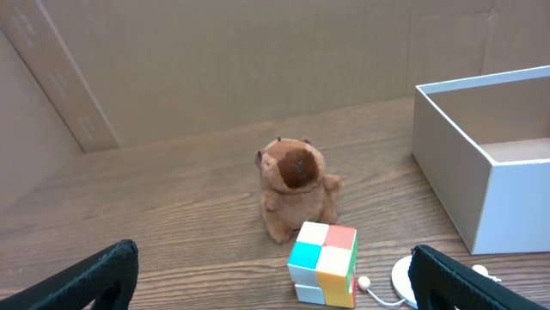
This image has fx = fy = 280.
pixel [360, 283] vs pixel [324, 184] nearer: pixel [360, 283]
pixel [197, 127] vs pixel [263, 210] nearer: pixel [263, 210]
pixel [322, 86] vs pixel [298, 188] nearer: pixel [298, 188]
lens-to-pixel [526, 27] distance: 51.7 cm
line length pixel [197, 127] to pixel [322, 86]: 29.0 cm
